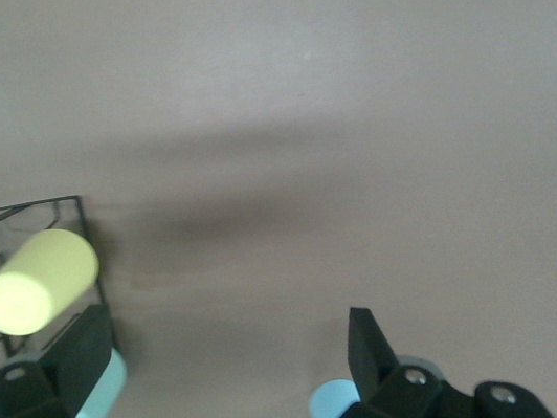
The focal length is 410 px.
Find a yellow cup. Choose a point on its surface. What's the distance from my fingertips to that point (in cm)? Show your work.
Where the fingertips would meet: at (233, 315), depth ~ 16.4 cm
Yellow cup: at (39, 282), depth ~ 33.2 cm
Forward = object depth - fingertip depth = 33.2 - 16.4 = 16.8 cm
Right of the fingertips ~ -17.2 cm
Down from the fingertips ~ 3.4 cm
Straight-line distance = sqrt(forward**2 + right**2 + down**2) = sqrt(16.8**2 + (-17.2)**2 + 3.4**2) = 24.3 cm
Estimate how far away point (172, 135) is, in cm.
46.4
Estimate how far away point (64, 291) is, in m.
0.35
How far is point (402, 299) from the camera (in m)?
0.51
